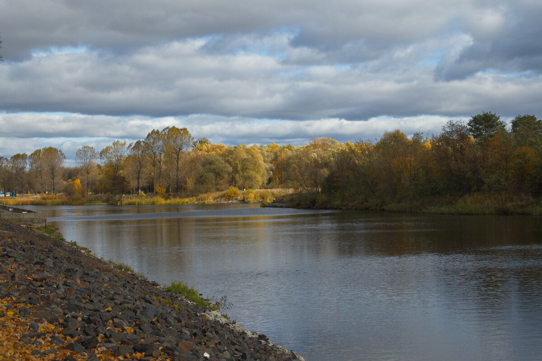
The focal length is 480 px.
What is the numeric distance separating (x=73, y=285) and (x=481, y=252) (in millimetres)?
18419

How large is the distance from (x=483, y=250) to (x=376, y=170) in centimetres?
3700

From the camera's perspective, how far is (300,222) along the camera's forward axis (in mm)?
42438

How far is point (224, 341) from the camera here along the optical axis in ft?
25.9

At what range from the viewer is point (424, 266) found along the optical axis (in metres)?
18.5

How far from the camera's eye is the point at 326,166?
69.7m

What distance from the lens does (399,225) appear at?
1442 inches

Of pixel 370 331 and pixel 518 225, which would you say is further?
pixel 518 225

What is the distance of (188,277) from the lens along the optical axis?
1672 centimetres

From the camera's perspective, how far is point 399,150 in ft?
189

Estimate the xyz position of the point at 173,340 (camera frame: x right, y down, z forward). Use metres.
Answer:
(-1.36, 2.23, 6.69)

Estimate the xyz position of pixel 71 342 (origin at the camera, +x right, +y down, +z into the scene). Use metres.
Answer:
(-2.39, 1.94, 5.74)

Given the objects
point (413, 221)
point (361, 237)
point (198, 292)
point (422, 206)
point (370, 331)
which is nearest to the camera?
point (370, 331)

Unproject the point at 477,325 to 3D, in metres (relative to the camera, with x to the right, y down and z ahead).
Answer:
(4.67, 3.29, 10.87)

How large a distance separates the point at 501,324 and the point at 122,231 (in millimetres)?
29143

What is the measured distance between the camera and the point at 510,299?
1305 centimetres

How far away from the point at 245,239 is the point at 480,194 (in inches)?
1137

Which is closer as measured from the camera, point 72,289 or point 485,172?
point 72,289

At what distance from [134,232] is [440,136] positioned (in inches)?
1347

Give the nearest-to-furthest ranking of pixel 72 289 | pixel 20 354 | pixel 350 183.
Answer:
1. pixel 20 354
2. pixel 72 289
3. pixel 350 183

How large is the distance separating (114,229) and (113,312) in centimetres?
3190

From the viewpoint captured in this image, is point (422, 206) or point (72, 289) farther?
point (422, 206)

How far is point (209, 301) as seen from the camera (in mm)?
12477
